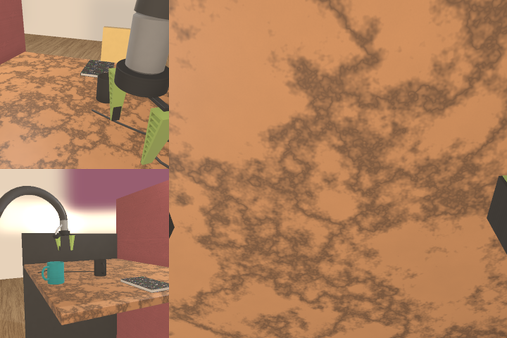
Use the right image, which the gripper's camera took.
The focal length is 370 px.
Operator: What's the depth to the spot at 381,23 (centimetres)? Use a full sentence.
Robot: From the viewpoint of this photo, the spot at 381,23 is 20.4 centimetres away.
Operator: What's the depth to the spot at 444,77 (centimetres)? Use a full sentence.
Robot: From the viewpoint of this photo, the spot at 444,77 is 22.1 centimetres away.
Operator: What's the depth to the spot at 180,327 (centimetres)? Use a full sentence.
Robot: From the viewpoint of this photo, the spot at 180,327 is 37.3 centimetres away.
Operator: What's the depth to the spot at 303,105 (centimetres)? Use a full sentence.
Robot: From the viewpoint of this photo, the spot at 303,105 is 23.2 centimetres away.
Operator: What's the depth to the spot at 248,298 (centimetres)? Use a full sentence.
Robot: From the viewpoint of this photo, the spot at 248,298 is 34.5 centimetres away.
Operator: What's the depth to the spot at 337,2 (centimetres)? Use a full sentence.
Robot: From the viewpoint of this photo, the spot at 337,2 is 19.8 centimetres away.
